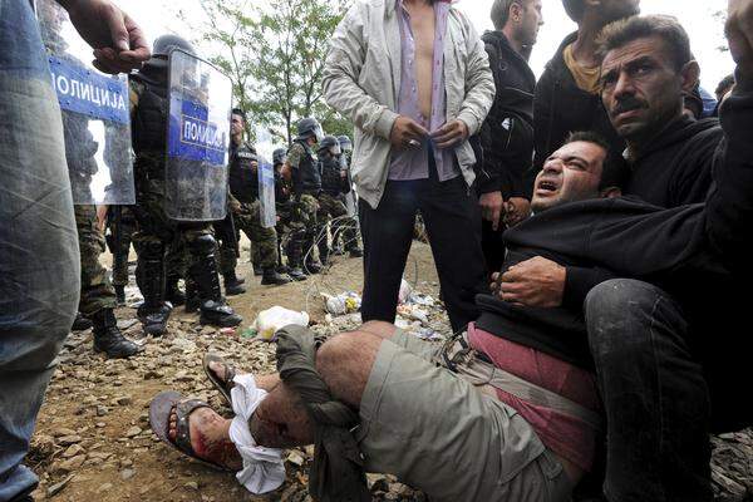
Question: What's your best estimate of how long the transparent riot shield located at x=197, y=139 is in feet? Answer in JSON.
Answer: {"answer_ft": 2.7}

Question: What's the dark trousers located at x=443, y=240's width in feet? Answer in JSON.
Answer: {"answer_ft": 1.4}

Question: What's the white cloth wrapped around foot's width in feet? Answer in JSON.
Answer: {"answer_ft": 0.4}

